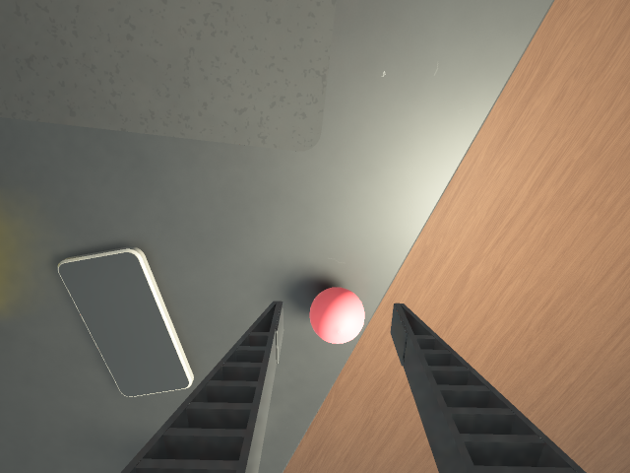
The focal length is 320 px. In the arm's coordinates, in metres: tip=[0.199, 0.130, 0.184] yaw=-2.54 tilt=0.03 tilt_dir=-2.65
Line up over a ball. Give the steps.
Ball: at (337, 315)
Spot straight below the gripper: (325, 233)
Gap right in the picture ≈ 0.007 m
Gap up in the picture ≈ -0.048 m
Picture right, in the arm's axes = (cos(yaw), sin(yaw)) = (cos(-2.54), sin(-2.54)) = (-0.824, -0.566)
Picture up, in the arm's axes = (-sin(yaw), cos(yaw)) = (0.566, -0.824)
Move = gap right × picture right + gap up × picture up = 0.007 × (-0.824, -0.566) + (-0.048) × (0.566, -0.824) = (-0.033, 0.036) m
Goal = tip + move = (0.199, 0.130) + (-0.033, 0.036) = (0.166, 0.166) m
Distance to move = √((-0.033)² + 0.036²) = 0.049 m
Lined up to begin with (within 0.02 m)? 0.049 ≥ 0.02, so no
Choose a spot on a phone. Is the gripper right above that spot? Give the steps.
Phone: at (127, 320)
Spot straight below the gripper: (325, 233)
Gap right in the picture ≈ -0.163 m
Gap up in the picture ≈ -0.076 m
Picture right, in the arm's axes = (cos(yaw), sin(yaw)) = (cos(-2.54), sin(-2.54)) = (-0.824, -0.566)
Picture up, in the arm's axes = (-sin(yaw), cos(yaw)) = (0.566, -0.824)
Move = gap right × picture right + gap up × picture up = -0.163 × (-0.824, -0.566) + (-0.076) × (0.566, -0.824) = (0.091, 0.155) m
Goal = tip + move = (0.199, 0.130) + (0.091, 0.155) = (0.290, 0.285) m
Distance to move = √(0.091² + 0.155²) = 0.180 m
Lined up (within 0.02 m)? 0.180 ≥ 0.02, so no
